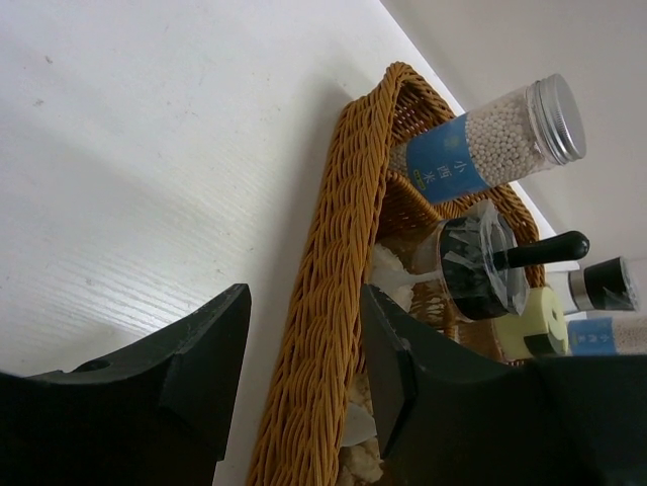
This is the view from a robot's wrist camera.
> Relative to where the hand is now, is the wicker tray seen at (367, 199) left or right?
right
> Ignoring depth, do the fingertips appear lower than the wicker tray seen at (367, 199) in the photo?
Yes.
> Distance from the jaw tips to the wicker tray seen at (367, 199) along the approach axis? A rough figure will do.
Roughly 9 centimeters ahead of the tips.
